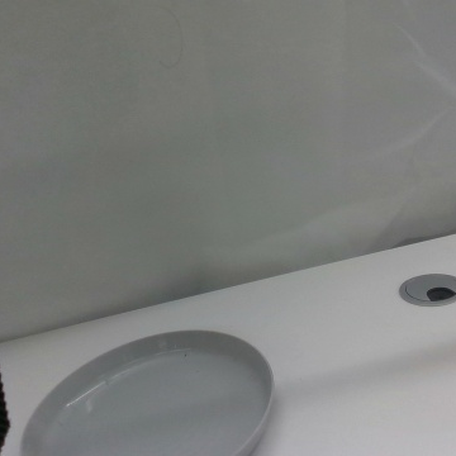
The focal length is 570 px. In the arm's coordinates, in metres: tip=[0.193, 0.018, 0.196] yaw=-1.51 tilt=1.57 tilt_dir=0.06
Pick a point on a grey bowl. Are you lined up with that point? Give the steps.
Grey bowl: pixel (152, 393)
Going straight down, the gripper lands: below the picture
Offset right in the picture ≈ -0.095 m
Offset up in the picture ≈ 0.285 m
Picture right, in the arm's axes = (cos(yaw), sin(yaw)) = (cos(-1.51), sin(-1.51)) = (0.061, -0.998)
Picture up, in the arm's axes = (-sin(yaw), cos(yaw)) = (0.998, 0.061)
Move = offset right × picture right + offset up × picture up = -0.095 × (0.061, -0.998) + 0.285 × (0.998, 0.061) = (0.279, 0.112) m
New position = tip + move = (0.193, 0.018) + (0.279, 0.112) = (0.472, 0.130) m
Distance to move = √(0.279² + 0.112²) = 0.301 m
Lined up (within 0.02 m)? 0.301 ≥ 0.02, so no
